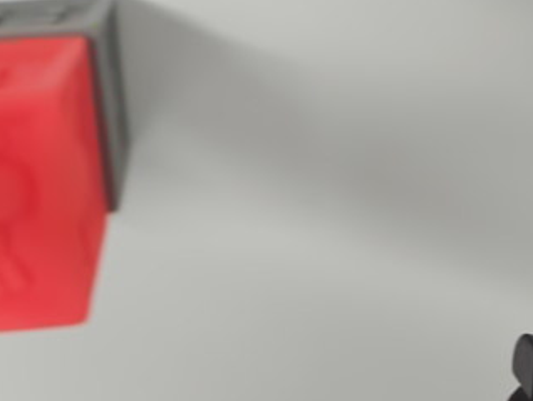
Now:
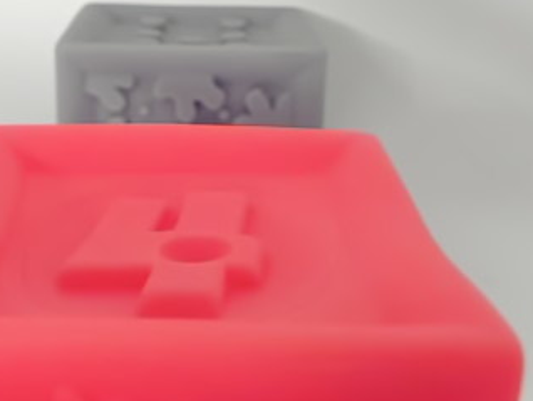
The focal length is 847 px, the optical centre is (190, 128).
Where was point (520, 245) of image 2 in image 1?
[327, 170]
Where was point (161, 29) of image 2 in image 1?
out of view
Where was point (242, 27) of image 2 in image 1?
[61, 13]
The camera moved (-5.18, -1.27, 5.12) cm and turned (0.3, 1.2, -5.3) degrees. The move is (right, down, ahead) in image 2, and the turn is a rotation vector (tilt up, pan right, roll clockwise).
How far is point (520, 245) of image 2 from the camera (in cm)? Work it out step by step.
In image 1: (327, 170)
Lens distortion: small
With the camera's turn undone = (327, 170) rotated by (-0.3, -1.2, 5.3) degrees = (304, 186)
Disparity in x = 304 - 520 = -216 px
Pixels from centre = 304 - 190 = 114 px
Depth = (focal length * move right - pixels from centre * move ahead) / disparity = (847 * (-5.18) - 114 * 5.12) / (-216) = (-4387.46 - 583.68) / (-216) = -4971.14 / (-216) = 23.0 cm
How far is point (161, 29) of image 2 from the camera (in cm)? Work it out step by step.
In image 1: out of view, so can't triangulate
Estimated depth: about 19.4 cm
